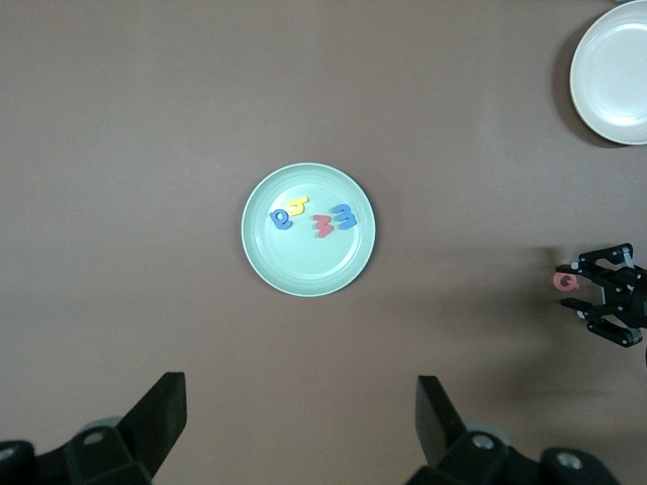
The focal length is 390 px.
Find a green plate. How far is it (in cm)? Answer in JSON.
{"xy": [308, 219], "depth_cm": 59.8}
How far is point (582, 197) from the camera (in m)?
0.595
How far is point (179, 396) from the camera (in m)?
0.146
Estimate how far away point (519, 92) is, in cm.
58.2
